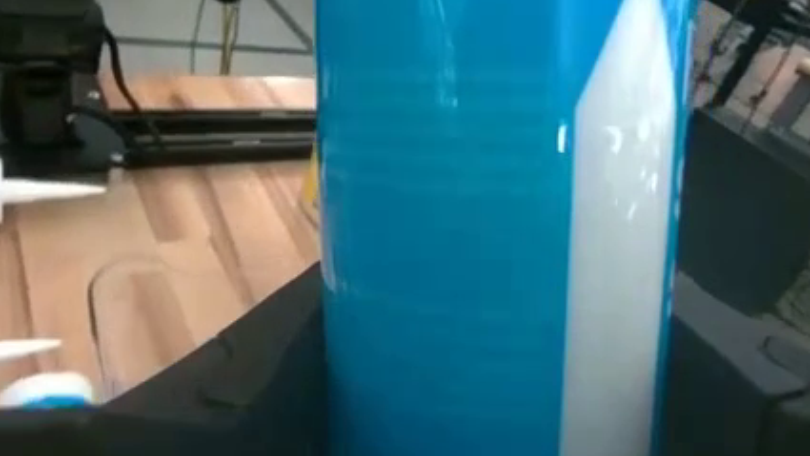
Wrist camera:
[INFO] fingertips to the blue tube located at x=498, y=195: 42 mm
